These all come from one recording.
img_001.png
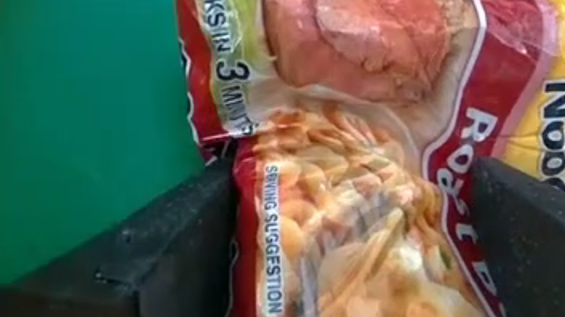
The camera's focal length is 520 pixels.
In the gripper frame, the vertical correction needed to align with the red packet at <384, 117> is 17 mm up.
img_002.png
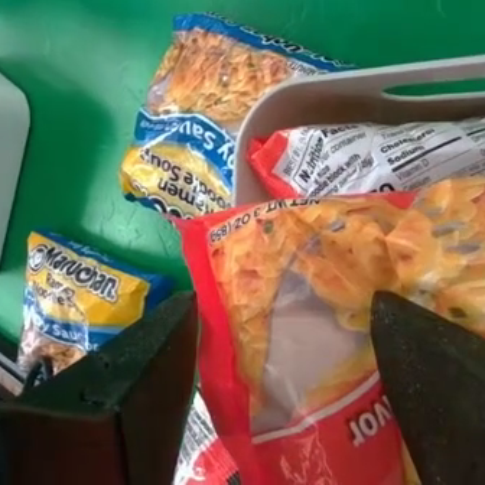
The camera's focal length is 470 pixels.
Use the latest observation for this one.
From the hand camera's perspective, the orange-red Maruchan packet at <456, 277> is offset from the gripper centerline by 11 mm up.
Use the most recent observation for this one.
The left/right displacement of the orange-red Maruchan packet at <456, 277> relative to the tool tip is 36 mm right.
